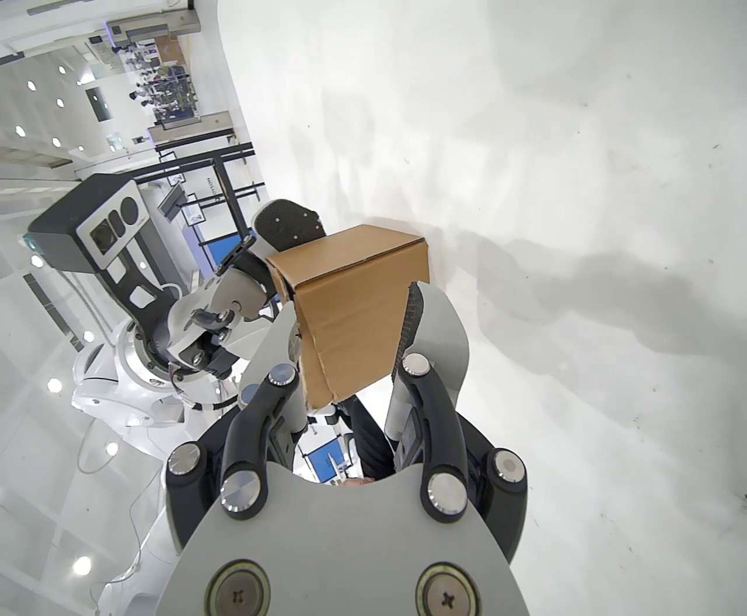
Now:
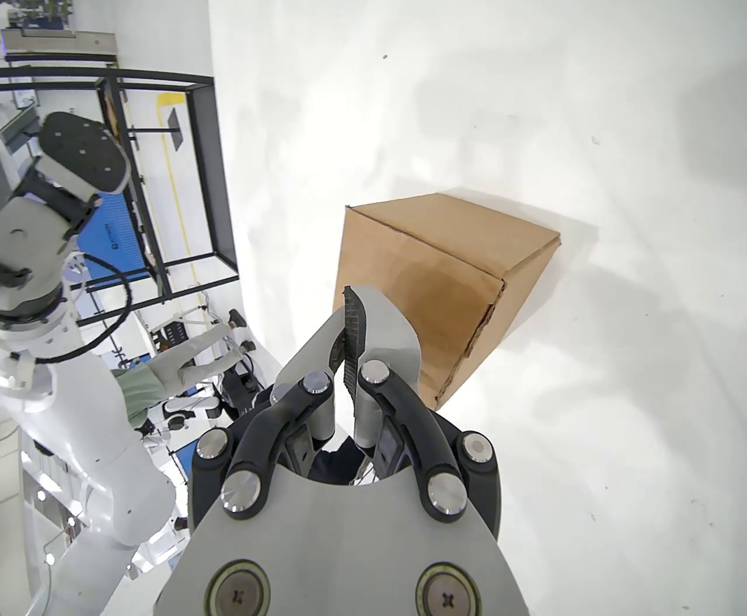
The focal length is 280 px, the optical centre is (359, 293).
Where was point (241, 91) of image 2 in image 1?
[264, 158]
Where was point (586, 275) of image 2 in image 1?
[441, 272]
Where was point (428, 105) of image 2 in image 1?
[332, 151]
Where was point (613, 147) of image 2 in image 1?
[415, 157]
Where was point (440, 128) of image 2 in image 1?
[341, 166]
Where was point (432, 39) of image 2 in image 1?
[319, 102]
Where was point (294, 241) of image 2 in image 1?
hidden
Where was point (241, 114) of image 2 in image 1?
[269, 174]
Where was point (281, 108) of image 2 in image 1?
[281, 168]
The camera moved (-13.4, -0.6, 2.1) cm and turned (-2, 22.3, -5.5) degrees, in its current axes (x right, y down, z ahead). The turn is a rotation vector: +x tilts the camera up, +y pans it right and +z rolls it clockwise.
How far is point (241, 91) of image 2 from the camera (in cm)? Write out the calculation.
Same point in image 1: (264, 158)
Lens distortion: small
With the camera's turn undone = (264, 158) rotated by (2, -22.3, 5.5) degrees = (131, 94)
Parallax in x = 131 - 241 = -110 px
Pixels from centre = 131 - 359 = -228 px
Depth = (focal length · move right - pixels from centre · move ahead) / parallax = (280 · (-13.4) - (-228) · 2.1) / (-110) = (-3752 - (-478.8)) / (-110) = -3273.2 / (-110) = 29.8 cm
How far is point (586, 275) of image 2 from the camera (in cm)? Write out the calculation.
Same point in image 1: (441, 272)
Lens distortion: too large to triangulate
Estimated depth ≈ 13.7 cm
